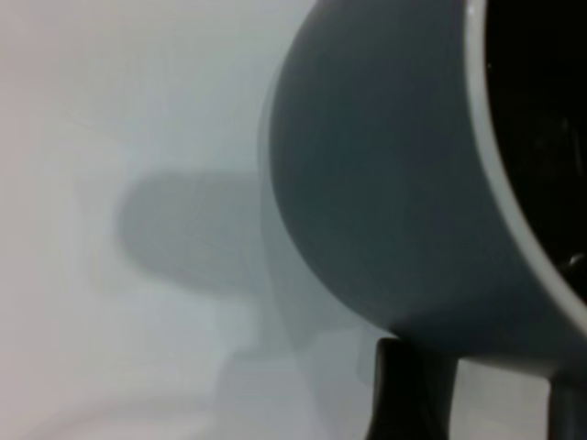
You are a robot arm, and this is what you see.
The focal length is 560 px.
1. how far away is the point at <21, 126> from the camera in this shot
Options: 14 cm | 25 cm
14 cm
2. Along the viewing direction, how far away is the point at <121, 225>?
Options: 15 cm | 10 cm | 31 cm | 21 cm
15 cm
3. What is the depth value of the point at <42, 352>?
Options: 14 cm | 10 cm
14 cm
4. I want to know how far the point at <260, 379> is from the point at <191, 115>.
Options: 8 cm | 21 cm | 13 cm
8 cm
5. How far away does the point at <260, 379> sit from the point where this was shot?
Options: 5 cm | 7 cm | 10 cm | 16 cm
16 cm
